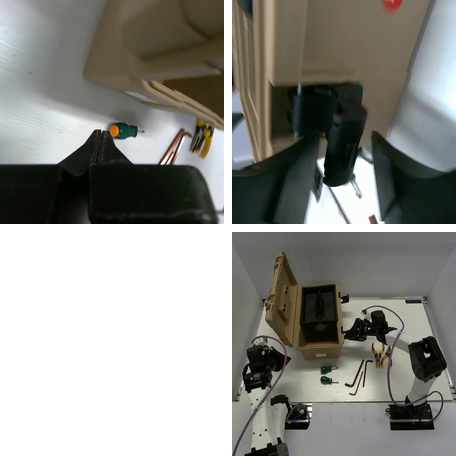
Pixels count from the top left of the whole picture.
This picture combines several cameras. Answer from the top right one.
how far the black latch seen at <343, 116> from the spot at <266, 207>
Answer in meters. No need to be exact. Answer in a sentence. Taking depth into account, the black latch seen at <343, 116> and the spot at <266, 207> are 0.06 meters apart.
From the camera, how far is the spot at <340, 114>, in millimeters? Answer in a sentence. The camera sees the spot at <340, 114> at a depth of 106 millimeters.
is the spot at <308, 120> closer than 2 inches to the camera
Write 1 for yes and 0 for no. 0
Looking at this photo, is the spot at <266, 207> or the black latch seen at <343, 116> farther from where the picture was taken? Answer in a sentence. Measured from the camera, the farther of the spot at <266, 207> and the black latch seen at <343, 116> is the black latch seen at <343, 116>.
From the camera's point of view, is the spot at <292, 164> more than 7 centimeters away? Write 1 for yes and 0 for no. 1
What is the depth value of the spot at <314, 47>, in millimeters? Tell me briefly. The spot at <314, 47> sits 138 millimeters from the camera.
